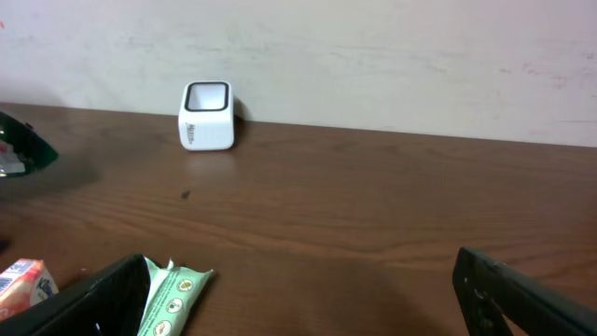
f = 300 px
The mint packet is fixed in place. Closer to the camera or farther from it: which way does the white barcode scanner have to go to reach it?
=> closer
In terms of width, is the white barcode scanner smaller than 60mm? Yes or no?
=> no
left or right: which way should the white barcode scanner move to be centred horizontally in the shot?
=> right
